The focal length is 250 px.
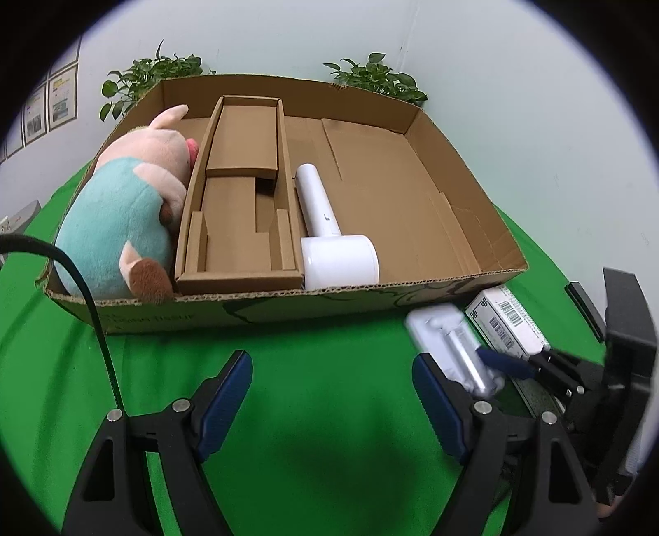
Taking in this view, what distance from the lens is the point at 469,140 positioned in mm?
650

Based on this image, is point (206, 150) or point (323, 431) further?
point (206, 150)

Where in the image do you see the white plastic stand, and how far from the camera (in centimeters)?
[449, 342], 21.1 centimeters

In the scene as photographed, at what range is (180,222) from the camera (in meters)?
0.153

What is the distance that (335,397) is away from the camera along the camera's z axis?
0.556 feet

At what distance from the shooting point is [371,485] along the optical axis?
0.128m

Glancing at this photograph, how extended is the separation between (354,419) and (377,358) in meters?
0.056

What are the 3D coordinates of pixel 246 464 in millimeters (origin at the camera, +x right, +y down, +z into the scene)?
(-53, 115, 124)

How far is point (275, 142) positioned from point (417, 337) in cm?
24.4

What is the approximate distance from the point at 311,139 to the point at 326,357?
0.300 metres

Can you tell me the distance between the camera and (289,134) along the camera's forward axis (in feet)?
1.039

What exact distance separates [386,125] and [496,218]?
10.55 inches

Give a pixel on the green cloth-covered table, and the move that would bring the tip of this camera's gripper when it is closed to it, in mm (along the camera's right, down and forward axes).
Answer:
(330, 342), offset (0, 13, 69)

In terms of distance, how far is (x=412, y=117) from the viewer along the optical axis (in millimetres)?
376

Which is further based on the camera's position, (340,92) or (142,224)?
(340,92)

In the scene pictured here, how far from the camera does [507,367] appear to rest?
7.08 inches

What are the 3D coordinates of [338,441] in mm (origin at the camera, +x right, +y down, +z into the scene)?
(6, 108, 148)

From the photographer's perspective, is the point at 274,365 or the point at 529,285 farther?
the point at 529,285

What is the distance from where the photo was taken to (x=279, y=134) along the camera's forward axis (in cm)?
23.6
